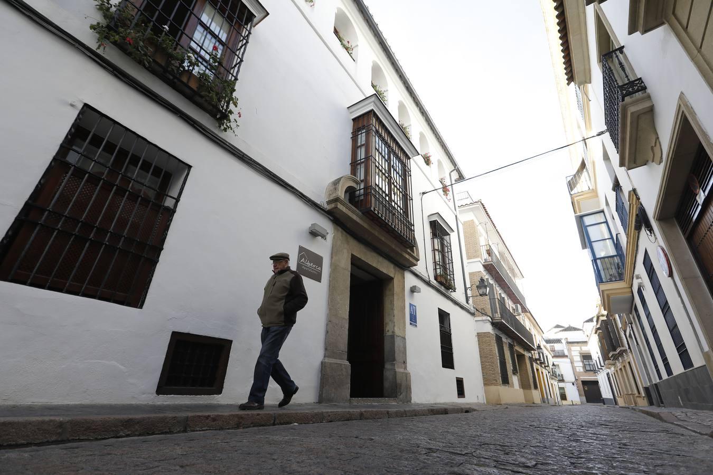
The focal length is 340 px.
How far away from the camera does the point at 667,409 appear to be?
601 centimetres

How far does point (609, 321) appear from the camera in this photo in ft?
61.7

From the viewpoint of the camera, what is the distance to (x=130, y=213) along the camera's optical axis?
3381 mm

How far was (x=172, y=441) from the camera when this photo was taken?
1.76m

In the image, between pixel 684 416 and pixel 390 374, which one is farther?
pixel 390 374

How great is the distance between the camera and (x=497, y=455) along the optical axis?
5.30 ft

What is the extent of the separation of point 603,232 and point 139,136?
14619 millimetres

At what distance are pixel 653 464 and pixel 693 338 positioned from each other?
244 inches

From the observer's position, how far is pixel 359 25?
30.3 ft

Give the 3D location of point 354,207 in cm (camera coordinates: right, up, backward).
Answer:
(-4, 55, -632)

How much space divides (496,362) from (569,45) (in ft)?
33.0

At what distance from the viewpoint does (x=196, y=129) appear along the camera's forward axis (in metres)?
4.14

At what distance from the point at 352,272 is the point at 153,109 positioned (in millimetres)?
4818

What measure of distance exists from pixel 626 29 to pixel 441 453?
20.0 ft

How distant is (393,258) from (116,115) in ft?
18.5

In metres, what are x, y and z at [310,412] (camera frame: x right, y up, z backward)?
(-0.41, -1.57, -3.07)

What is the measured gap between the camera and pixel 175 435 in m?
2.04

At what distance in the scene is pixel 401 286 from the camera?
7883mm

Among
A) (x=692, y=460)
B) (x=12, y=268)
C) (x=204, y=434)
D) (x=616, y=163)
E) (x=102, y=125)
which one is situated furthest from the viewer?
(x=616, y=163)

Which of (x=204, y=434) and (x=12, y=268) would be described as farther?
(x=12, y=268)

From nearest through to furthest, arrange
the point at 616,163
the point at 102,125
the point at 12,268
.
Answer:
the point at 12,268
the point at 102,125
the point at 616,163

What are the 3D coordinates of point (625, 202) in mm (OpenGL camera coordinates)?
(6807, 890, -8703)
